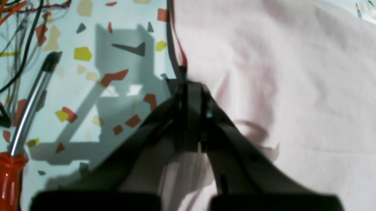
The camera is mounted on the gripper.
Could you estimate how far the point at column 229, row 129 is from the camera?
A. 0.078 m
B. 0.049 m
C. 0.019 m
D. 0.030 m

A

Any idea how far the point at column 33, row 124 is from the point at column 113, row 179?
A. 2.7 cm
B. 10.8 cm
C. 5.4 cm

B

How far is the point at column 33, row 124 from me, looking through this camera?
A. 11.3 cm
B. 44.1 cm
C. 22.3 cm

A

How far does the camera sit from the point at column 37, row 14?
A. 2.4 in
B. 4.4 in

B

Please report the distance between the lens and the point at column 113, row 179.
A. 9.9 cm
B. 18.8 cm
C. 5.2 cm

C

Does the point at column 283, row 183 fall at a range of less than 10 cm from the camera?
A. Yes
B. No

A

